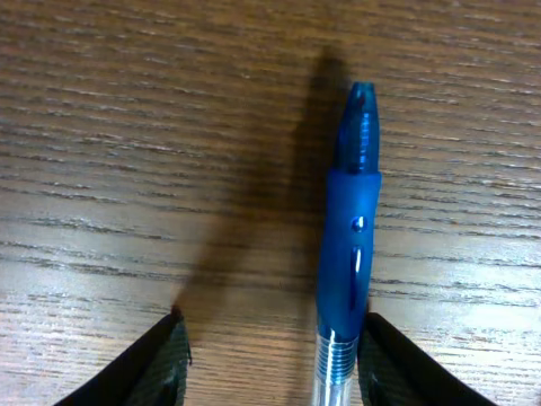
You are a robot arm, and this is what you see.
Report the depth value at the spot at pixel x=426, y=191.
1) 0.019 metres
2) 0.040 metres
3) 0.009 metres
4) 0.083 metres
4
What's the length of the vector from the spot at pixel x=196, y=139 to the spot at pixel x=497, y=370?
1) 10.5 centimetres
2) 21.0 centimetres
1
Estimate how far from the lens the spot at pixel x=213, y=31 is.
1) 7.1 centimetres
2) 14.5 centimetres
1
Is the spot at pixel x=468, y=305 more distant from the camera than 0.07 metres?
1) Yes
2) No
1
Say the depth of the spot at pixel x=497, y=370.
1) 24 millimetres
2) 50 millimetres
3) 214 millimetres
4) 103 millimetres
4
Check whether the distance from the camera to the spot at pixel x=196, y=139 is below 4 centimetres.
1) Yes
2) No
2
